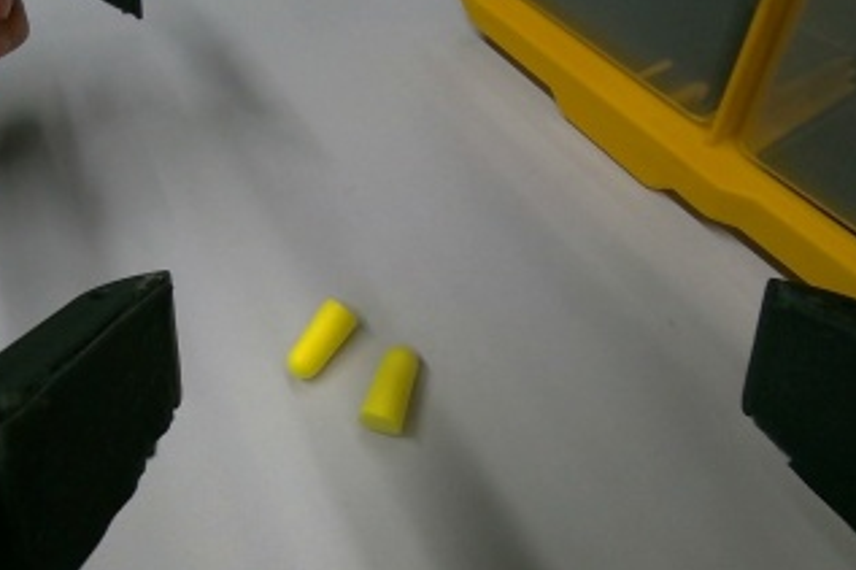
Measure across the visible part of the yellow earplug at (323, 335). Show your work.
Real size ≈ 2.5 cm
Edge pixels: (294, 375), (344, 308)
Apparent size = √((344 − 294)² + (375 − 308)²) = 84 px
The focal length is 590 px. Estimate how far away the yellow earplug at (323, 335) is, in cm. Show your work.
Distance from the camera = focal length × real size / apparent size = 590 × 2.5 / 84 = 17.6 cm
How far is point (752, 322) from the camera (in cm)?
17.5
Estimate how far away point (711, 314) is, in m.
0.178
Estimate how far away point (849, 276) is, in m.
0.156
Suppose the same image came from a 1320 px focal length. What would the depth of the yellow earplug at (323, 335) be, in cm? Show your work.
Distance from the camera = focal length × real size / apparent size = 1320 × 2.5 / 84 = 39.3 cm
